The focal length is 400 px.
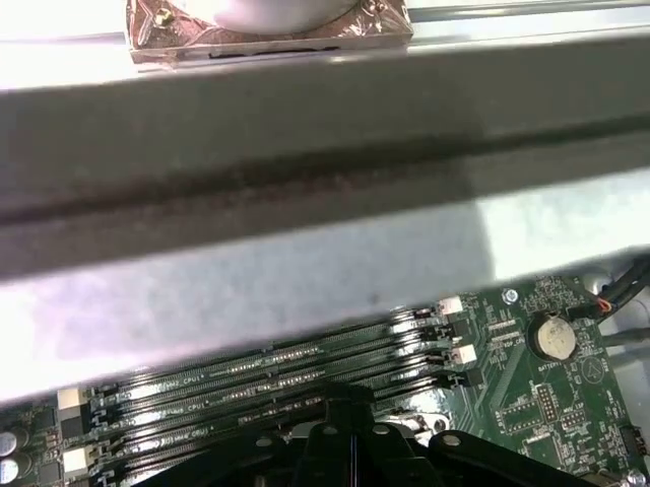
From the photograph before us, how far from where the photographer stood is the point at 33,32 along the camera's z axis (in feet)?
0.673

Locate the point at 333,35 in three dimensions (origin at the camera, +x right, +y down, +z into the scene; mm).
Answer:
(6, -121, 225)

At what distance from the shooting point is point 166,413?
15.8 centimetres

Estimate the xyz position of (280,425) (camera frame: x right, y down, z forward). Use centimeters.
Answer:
(-1.7, 7.1, 16.1)

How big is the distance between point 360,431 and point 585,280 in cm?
18.3

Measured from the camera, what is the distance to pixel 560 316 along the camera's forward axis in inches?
7.60

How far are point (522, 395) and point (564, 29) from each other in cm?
24.0

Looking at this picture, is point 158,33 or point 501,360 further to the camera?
point 158,33

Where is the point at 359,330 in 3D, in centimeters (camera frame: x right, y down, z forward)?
(1.6, 3.5, 17.5)

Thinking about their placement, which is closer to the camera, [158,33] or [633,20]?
[158,33]

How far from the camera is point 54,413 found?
0.153m

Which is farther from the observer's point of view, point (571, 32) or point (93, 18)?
point (571, 32)

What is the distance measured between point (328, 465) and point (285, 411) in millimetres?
90

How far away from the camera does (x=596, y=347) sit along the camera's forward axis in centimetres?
20.0

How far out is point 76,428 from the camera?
13.9 centimetres

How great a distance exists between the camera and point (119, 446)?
0.149 m

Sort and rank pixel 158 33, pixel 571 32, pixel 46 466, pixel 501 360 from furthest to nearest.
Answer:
pixel 571 32, pixel 158 33, pixel 501 360, pixel 46 466

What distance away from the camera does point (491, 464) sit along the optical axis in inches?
3.35

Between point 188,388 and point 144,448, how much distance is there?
27 millimetres

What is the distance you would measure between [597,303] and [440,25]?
0.614 feet

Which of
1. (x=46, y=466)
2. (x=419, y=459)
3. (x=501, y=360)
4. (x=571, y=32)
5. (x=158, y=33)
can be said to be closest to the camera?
(x=419, y=459)

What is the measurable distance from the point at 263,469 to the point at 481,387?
0.432ft

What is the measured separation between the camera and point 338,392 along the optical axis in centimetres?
16.7
